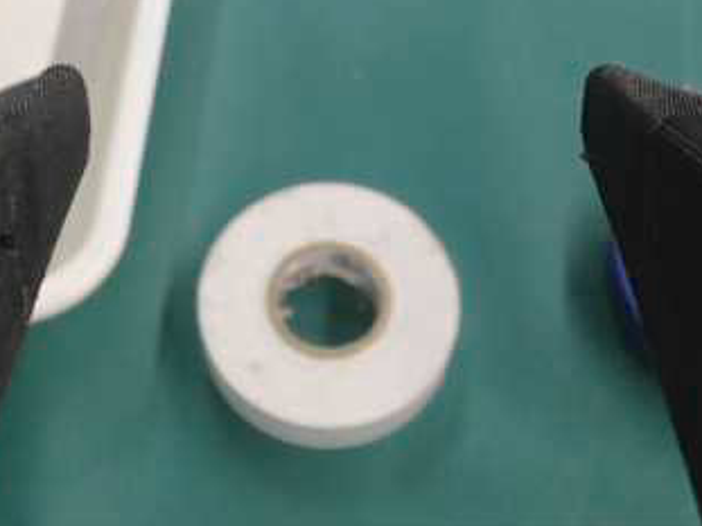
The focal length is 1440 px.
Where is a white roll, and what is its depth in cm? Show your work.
Pixel: (319, 398)
Edge pixels: (329, 183), (329, 448)
Apparent size = 448 - 183 = 265 px
Actual size ~ 7.9 cm
Depth = focal length * actual size / apparent size = 1440 * 7.9 / 265 = 42.9 cm
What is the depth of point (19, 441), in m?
0.407
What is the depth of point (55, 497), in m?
0.399
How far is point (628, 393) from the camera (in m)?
0.423
